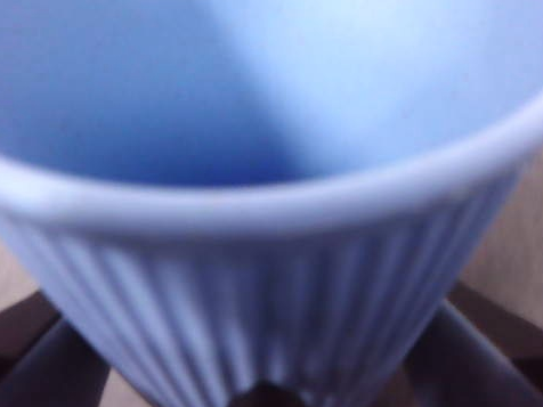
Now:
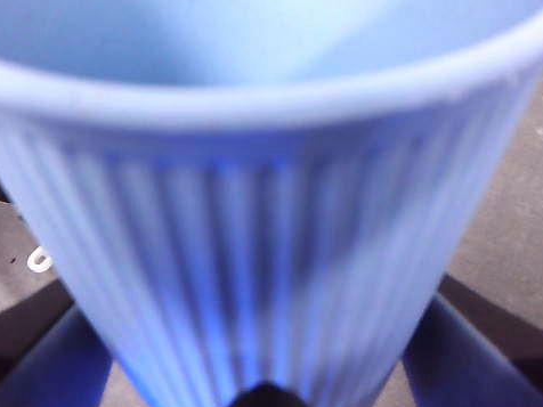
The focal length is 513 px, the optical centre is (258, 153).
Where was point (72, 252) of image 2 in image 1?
moved
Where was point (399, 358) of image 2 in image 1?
on the gripper
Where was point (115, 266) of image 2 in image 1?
moved
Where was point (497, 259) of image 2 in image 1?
out of view
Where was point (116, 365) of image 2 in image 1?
on the gripper
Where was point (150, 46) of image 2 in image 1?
out of view
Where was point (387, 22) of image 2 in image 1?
out of view
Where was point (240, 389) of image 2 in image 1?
moved
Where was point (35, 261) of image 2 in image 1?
out of view
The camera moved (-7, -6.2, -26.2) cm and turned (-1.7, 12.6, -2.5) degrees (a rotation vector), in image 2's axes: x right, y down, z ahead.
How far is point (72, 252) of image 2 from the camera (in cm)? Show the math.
In image 1: it moved, so can't triangulate
Depth: about 6.2 cm
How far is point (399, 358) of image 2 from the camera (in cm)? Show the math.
In image 1: it moves with the camera, so can't triangulate
Depth: about 5.8 cm
